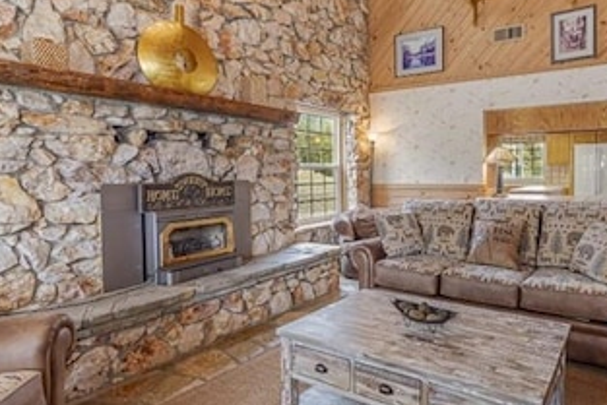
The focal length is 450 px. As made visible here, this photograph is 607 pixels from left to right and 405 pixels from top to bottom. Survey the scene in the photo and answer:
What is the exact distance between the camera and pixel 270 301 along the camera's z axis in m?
3.92

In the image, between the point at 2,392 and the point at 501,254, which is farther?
the point at 501,254

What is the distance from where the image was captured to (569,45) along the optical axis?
14.3ft

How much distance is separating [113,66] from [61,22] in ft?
1.20

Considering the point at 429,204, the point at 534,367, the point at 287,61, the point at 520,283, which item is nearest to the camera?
the point at 534,367

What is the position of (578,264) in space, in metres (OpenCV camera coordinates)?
(1.93, 0.44, 2.77)

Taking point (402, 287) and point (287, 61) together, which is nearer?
point (402, 287)

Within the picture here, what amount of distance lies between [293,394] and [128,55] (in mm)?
2506

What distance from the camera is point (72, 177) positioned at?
3.10m

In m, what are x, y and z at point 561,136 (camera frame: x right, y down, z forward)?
(4.39, -1.11, 6.71)

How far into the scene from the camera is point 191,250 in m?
3.57

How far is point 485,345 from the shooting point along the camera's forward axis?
6.09ft

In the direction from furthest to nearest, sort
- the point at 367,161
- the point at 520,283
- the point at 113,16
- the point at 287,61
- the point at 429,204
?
the point at 367,161 > the point at 287,61 > the point at 429,204 > the point at 113,16 > the point at 520,283

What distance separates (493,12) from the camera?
495 cm

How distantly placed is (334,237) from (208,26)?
8.57 ft

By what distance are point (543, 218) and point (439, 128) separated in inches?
100

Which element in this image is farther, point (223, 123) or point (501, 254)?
point (223, 123)

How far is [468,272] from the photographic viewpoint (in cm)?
312

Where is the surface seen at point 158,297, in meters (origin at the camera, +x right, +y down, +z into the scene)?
(-0.83, 0.58, 3.10)

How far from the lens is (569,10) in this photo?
14.2ft

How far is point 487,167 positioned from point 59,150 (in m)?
4.33

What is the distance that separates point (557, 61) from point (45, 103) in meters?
4.66

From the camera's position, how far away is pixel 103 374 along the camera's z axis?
2.98 m
